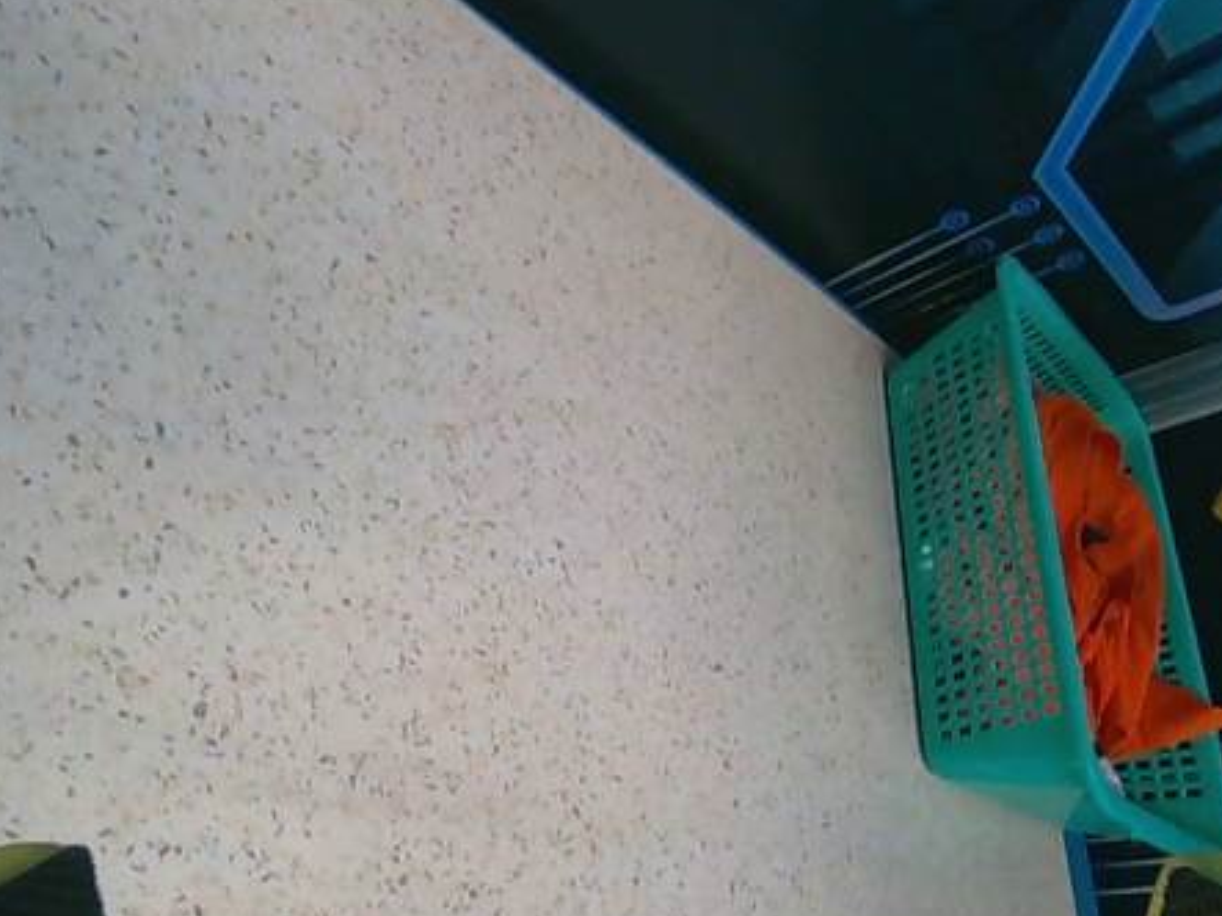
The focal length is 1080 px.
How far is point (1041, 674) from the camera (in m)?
0.56
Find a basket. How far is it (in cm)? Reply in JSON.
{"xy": [991, 622], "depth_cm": 60.1}
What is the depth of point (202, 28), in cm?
37.6
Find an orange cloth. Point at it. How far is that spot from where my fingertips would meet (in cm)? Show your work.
Where the fingertips would meet: pixel (615, 903), depth: about 9.3 cm
Orange cloth: pixel (1113, 550), depth: about 68.5 cm
Forward = object depth - fingertip depth = 68.5 - 9.3 = 59.2 cm
Right of the fingertips: about 32.7 cm
Down from the fingertips: about -0.8 cm
Distance = sqrt(forward^2 + right^2 + down^2) = sqrt(59.2^2 + 32.7^2 + (-0.8)^2) = 67.6 cm
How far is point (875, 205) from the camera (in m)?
0.67
